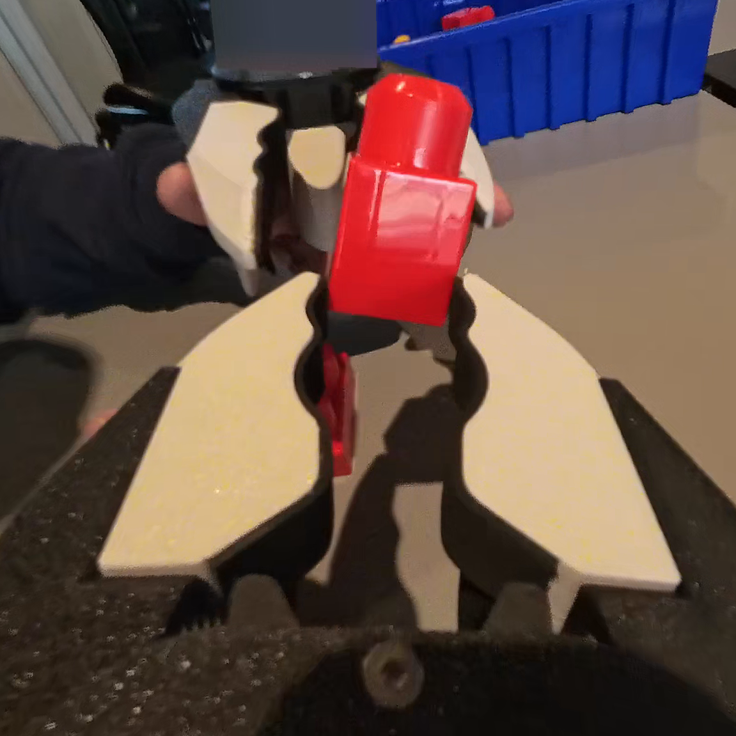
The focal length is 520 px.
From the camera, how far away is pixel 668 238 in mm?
301

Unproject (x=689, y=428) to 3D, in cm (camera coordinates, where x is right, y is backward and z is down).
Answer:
(13.8, -22.0, 2.4)

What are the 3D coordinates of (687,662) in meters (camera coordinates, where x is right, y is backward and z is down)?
(0.035, -0.058, 0.031)

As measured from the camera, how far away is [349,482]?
24.4 centimetres

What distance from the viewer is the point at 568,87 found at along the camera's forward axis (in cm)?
40.9

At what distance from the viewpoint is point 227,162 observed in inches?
6.04

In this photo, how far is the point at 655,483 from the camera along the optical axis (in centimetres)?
7.6

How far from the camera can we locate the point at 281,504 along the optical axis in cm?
7.3

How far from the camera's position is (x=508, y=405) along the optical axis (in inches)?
3.47

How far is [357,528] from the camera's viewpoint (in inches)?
8.99

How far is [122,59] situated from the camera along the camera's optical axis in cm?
187.2
